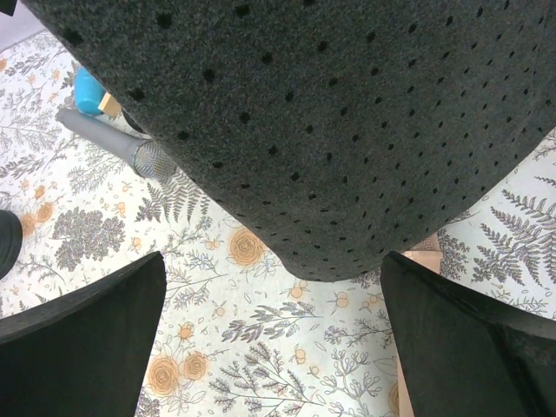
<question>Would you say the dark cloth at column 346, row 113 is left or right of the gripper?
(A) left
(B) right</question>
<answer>B</answer>
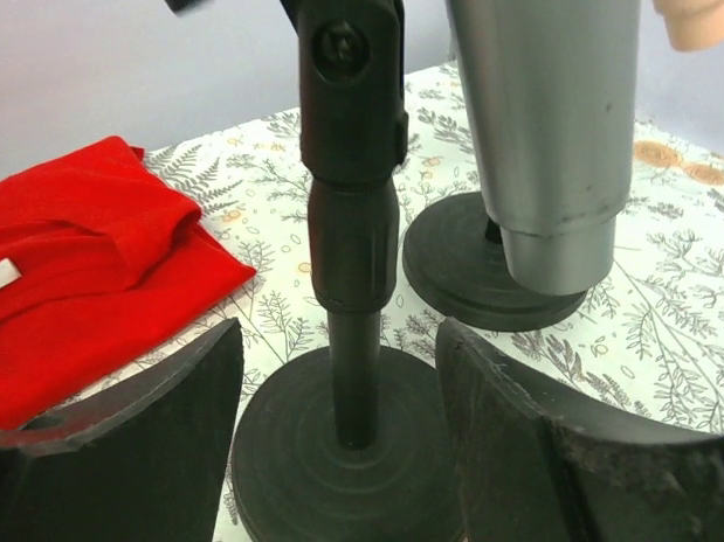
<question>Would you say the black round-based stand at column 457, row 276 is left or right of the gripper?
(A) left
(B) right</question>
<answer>B</answer>
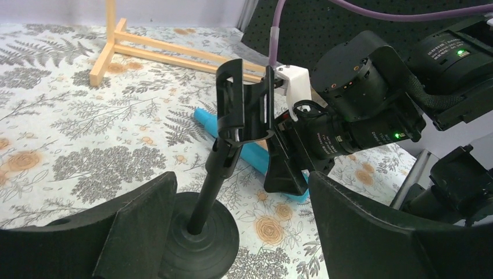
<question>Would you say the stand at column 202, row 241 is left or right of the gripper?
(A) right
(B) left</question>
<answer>B</answer>
